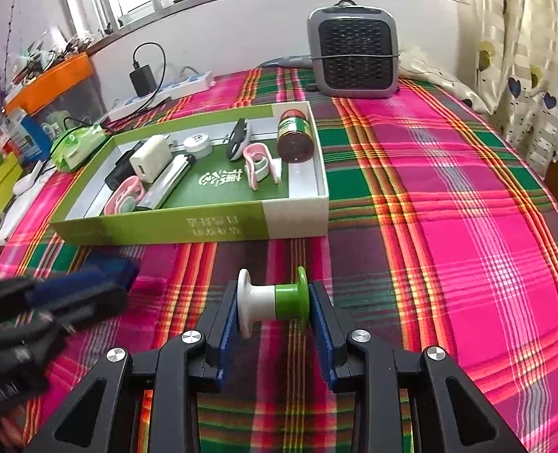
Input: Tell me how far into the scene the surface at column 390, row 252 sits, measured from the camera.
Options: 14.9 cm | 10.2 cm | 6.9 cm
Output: 14.9 cm
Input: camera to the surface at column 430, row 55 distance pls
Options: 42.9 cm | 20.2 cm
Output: 42.9 cm
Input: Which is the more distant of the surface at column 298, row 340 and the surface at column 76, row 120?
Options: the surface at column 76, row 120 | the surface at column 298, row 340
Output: the surface at column 76, row 120
